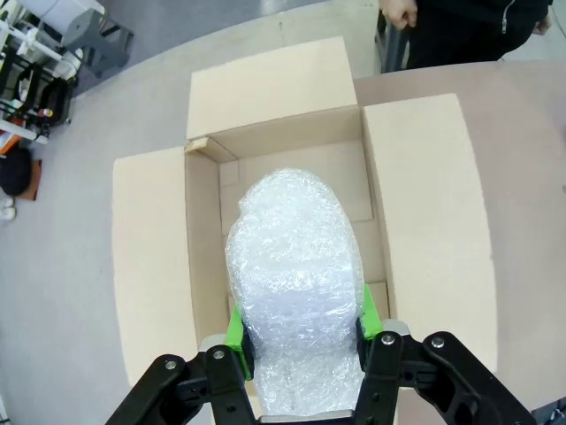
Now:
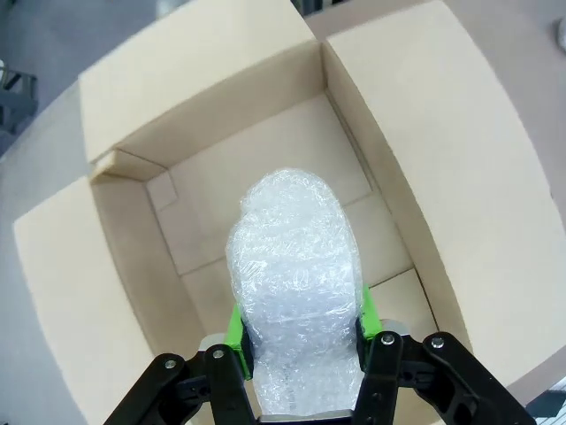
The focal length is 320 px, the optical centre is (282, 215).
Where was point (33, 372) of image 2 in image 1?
[46, 291]
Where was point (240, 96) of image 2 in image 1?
[300, 127]
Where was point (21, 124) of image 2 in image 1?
[108, 71]
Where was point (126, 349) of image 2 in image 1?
[171, 268]
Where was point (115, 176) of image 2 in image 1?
[202, 154]
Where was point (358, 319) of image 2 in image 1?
on the gripper
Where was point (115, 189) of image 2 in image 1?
[198, 162]
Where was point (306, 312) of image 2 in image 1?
moved
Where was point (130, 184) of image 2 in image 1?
[208, 162]
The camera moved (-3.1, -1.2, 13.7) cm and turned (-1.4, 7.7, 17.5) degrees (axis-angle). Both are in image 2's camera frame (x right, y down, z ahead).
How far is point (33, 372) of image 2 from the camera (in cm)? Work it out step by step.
Match in image 1: (46, 291)
Lens distortion: too large to triangulate
Depth by eye: about 151.2 cm
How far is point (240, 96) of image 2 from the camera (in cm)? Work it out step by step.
Match in image 1: (300, 127)
Lens distortion: too large to triangulate
Depth by eye: about 28.2 cm
